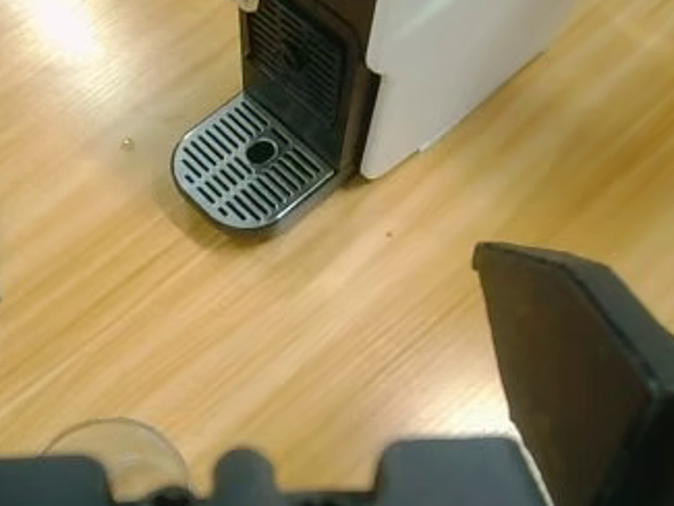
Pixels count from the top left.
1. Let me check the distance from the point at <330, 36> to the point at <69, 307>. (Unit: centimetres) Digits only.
20.6
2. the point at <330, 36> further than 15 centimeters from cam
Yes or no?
Yes.
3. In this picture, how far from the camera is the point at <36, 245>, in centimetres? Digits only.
36.1
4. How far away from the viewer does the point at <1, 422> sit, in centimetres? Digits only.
31.0
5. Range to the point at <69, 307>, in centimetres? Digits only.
34.5
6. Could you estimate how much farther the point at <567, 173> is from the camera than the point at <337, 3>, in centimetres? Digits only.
13.8
